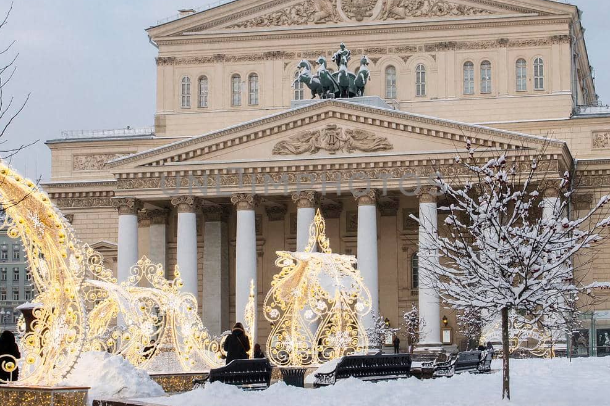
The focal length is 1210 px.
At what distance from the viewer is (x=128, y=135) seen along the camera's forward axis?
60.6 meters

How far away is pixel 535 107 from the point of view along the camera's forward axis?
55.1 m

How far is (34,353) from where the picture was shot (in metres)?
21.0

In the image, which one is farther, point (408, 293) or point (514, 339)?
point (408, 293)

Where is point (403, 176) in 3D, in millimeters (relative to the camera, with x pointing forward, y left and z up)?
(48814, -3988, 1085)

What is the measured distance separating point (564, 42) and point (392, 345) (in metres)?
16.2

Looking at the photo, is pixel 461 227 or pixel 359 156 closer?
pixel 461 227

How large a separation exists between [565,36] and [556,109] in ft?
11.1

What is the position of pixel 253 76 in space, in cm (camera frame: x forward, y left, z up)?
(5861, 252, 613)

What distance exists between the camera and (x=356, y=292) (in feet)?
97.4

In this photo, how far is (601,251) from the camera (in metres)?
52.7

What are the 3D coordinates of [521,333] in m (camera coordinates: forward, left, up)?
(42.14, -7.51, -4.54)

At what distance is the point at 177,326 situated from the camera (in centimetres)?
2747

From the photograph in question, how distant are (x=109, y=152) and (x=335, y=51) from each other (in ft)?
40.2

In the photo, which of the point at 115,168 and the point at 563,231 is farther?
the point at 115,168

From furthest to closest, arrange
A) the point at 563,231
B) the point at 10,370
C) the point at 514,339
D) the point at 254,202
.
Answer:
the point at 254,202 → the point at 514,339 → the point at 10,370 → the point at 563,231

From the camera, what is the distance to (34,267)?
2071 cm

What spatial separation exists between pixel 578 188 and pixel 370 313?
11.6m

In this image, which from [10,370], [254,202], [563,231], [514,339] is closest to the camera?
[563,231]

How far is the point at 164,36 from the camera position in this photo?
5944 centimetres

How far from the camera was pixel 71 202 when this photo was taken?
58.9 meters

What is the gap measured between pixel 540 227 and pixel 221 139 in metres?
33.1

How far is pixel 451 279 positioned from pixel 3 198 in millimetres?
7821
